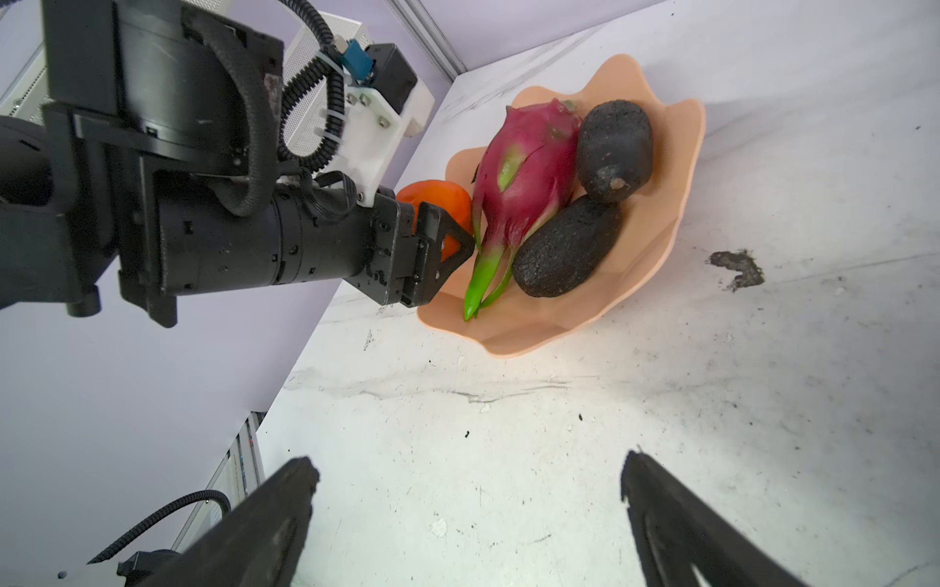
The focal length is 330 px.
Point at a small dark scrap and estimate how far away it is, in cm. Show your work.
Location: (740, 264)
Endpoints: (724, 251), (751, 286)
Apparent size = √((751 − 724)² + (286 − 251)²) = 44 px
Actual size ≈ 2.7 cm
Distance = focal length × actual size / apparent size = 330 × 2.7 / 44 = 20.3 cm
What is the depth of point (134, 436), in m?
0.493
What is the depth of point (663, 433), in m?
0.198
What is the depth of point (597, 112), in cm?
23.0
